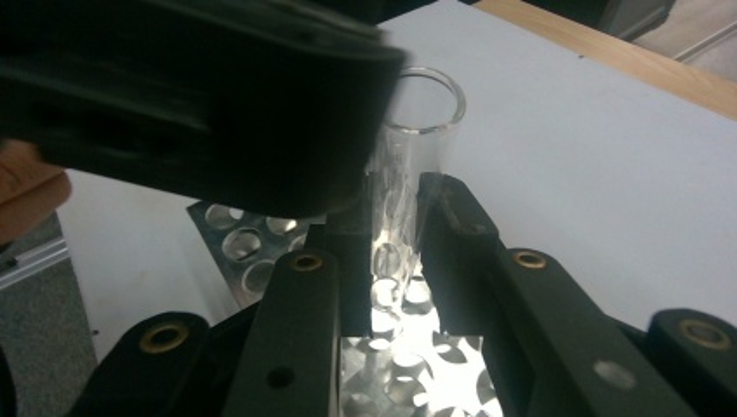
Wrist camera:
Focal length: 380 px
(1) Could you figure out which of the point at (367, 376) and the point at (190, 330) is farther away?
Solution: The point at (367, 376)
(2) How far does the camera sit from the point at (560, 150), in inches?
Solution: 12.2 in
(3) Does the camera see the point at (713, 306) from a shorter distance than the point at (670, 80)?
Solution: Yes
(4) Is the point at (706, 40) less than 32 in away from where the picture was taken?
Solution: No
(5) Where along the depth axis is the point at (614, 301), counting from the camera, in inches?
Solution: 8.9 in
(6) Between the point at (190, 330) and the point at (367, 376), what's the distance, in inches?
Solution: 3.5 in
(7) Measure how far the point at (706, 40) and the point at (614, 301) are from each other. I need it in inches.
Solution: 85.7 in
